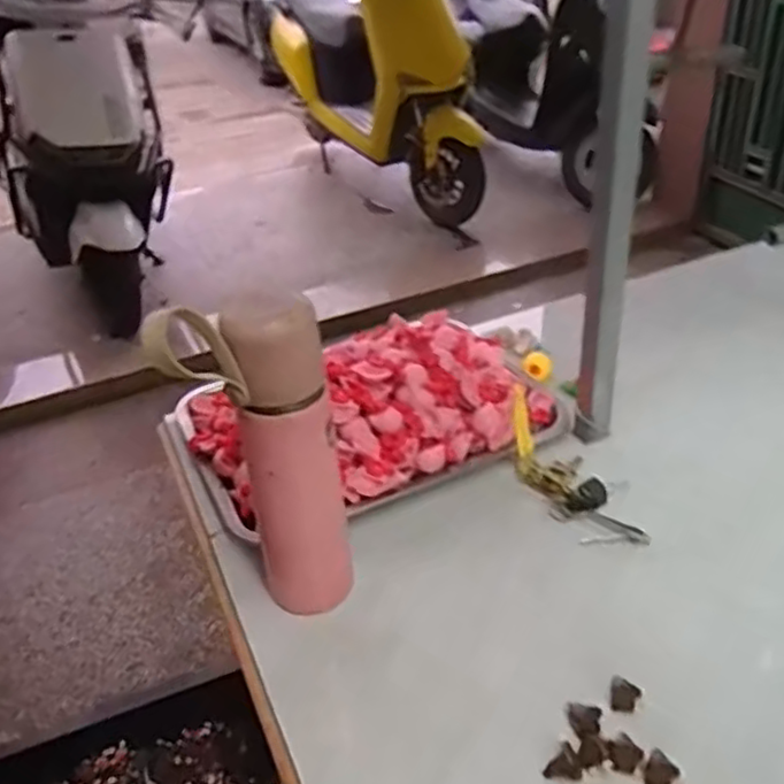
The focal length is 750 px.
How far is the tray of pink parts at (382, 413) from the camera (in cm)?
75.8
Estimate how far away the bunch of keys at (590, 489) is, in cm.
69.2
